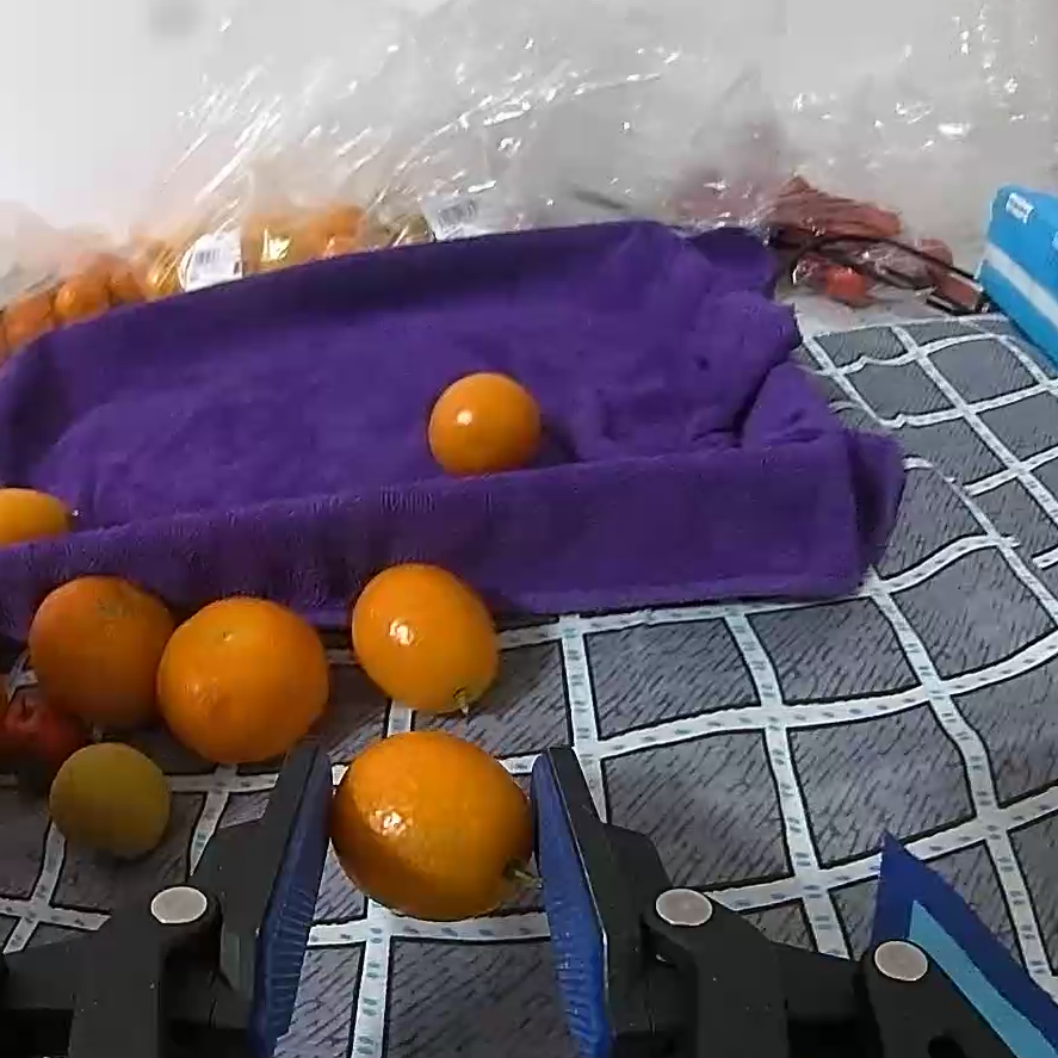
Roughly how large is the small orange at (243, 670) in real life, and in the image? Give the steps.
Real size ≈ 3.8 cm
Endpoints: (243, 598), (243, 762)
Apparent size = 762 − 598 = 164 px
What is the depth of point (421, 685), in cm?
15.9
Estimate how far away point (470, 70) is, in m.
0.33
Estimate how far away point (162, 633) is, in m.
0.17
